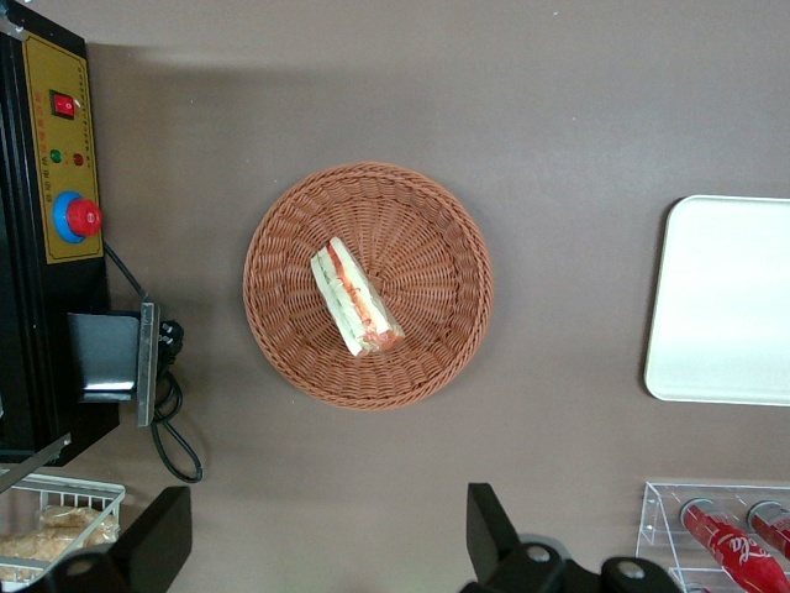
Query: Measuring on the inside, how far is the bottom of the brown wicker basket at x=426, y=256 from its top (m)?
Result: 0.04 m.
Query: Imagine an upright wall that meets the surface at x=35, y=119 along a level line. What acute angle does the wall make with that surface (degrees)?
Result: 3°.
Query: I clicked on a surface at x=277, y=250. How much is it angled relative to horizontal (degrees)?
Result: 52°.
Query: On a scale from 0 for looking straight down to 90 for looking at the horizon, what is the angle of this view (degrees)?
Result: 9°.
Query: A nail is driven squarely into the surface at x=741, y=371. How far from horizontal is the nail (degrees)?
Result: 90°.
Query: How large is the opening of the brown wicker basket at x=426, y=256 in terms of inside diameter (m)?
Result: 0.28 m.
